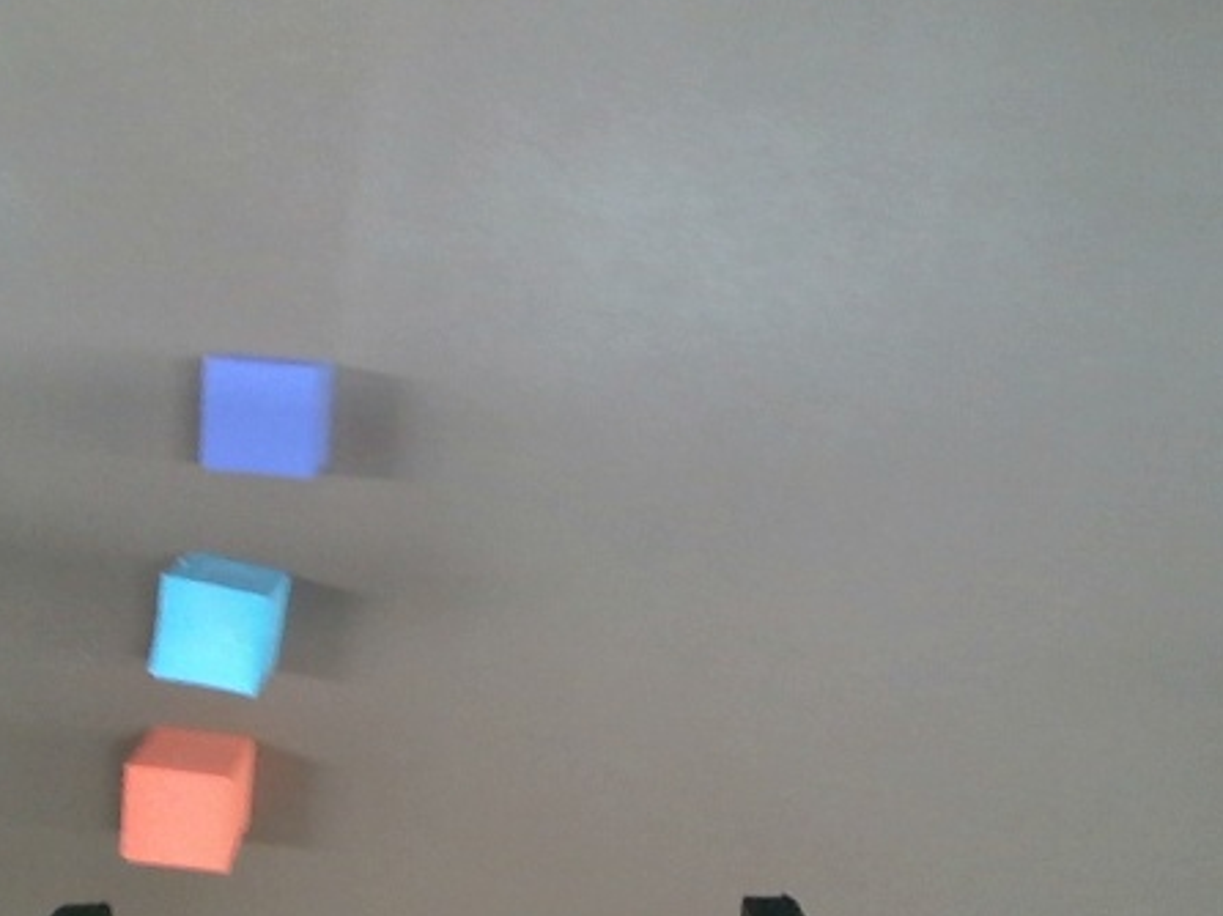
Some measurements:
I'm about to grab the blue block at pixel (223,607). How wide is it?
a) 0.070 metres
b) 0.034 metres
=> a) 0.070 metres
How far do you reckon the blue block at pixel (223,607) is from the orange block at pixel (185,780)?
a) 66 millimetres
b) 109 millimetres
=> b) 109 millimetres
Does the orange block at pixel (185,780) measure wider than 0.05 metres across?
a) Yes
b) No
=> a) Yes
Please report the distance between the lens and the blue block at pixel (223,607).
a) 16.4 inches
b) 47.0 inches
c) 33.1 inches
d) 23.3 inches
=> d) 23.3 inches
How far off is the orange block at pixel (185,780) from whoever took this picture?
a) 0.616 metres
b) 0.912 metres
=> a) 0.616 metres
